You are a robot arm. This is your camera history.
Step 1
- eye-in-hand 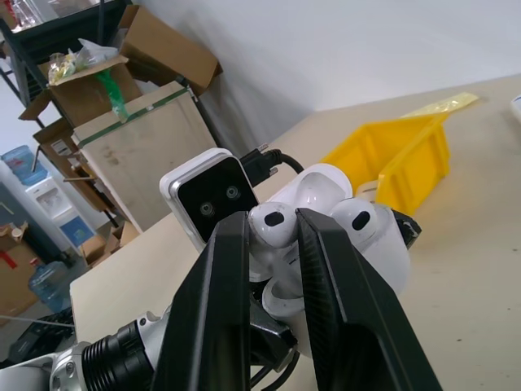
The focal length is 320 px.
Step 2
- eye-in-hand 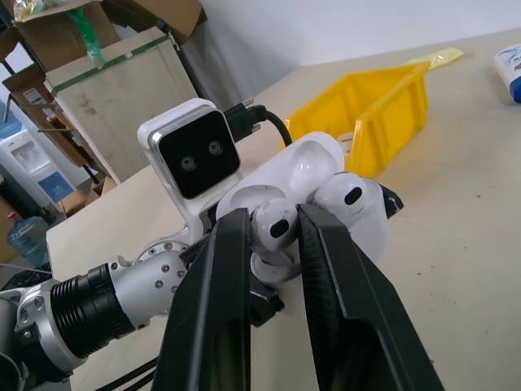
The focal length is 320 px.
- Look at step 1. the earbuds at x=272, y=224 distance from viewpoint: 3.8 inches.
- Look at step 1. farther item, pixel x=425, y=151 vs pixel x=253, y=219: Pixel x=425, y=151.
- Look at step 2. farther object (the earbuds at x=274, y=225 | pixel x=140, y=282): Pixel x=140, y=282.
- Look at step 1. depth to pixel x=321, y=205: 4.5 inches.
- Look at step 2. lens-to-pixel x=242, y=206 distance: 4.2 inches.
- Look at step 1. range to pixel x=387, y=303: 2.5 inches.
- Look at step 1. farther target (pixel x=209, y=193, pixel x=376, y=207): Pixel x=209, y=193.
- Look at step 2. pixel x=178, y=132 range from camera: 6.8 inches.
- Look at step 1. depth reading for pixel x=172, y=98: 44.5 inches.
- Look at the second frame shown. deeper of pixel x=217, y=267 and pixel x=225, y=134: Pixel x=225, y=134.
